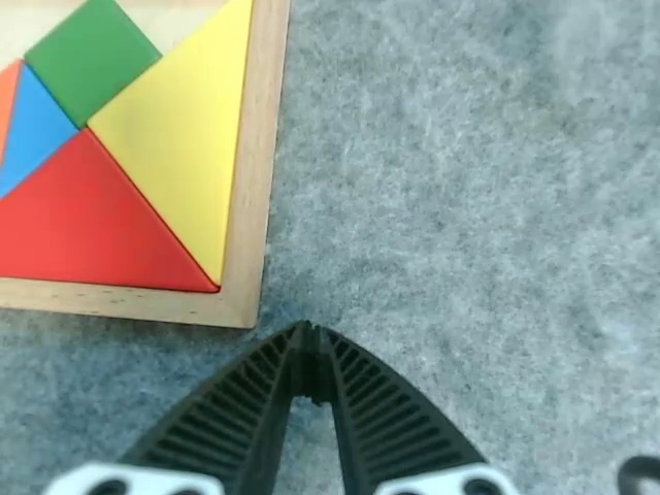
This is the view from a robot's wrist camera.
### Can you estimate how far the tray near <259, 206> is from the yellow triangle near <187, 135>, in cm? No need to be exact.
3 centimetres

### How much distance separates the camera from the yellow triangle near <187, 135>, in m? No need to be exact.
0.14 metres

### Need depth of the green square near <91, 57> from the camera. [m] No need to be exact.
0.15 metres

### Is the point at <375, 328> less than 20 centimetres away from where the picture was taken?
yep

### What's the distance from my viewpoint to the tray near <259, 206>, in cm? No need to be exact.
14 centimetres

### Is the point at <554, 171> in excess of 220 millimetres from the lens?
nope

